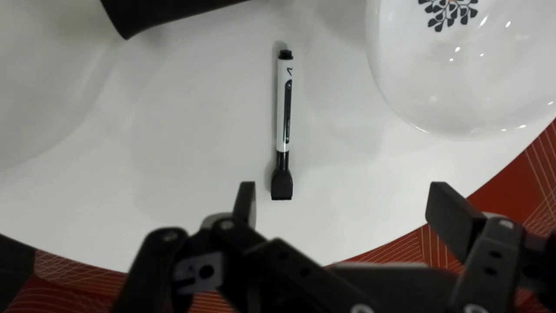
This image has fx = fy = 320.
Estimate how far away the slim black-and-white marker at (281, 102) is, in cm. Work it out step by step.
True size ≈ 12.5 cm
Edges: (281, 200), (282, 48)
Size in pixels = √((282 - 281)² + (200 - 48)²) = 152 px
Depth = focal length · true size / size in pixels = 320 · 12.5 / 152 = 26.3 cm
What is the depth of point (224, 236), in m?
0.11
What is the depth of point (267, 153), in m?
0.26
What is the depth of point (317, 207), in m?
0.29
